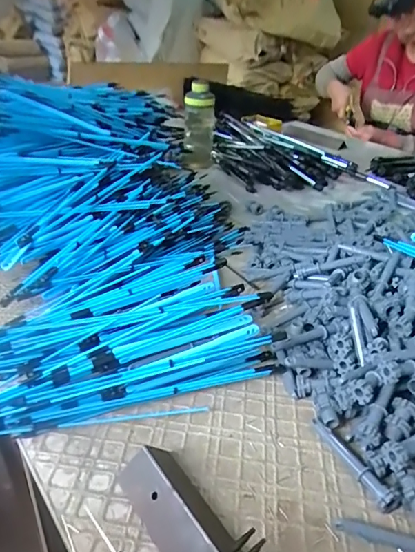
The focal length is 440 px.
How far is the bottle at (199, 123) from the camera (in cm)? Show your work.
Opposite edges: (199, 79), (200, 167)
True span ≈ 21.0 cm
Apparent span = √((200 − 199)² + (167 − 79)²) = 88 px
Distance = focal length × true span / apparent span = 440 × 21.0 / 88 = 105.0 cm
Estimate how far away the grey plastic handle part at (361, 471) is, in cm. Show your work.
Opposite edges: (317, 418), (392, 510)
True span ≈ 10.2 cm
Apparent span = √((392 − 317)² + (510 − 418)²) = 119 px
Distance = focal length × true span / apparent span = 440 × 10.2 / 119 = 37.7 cm
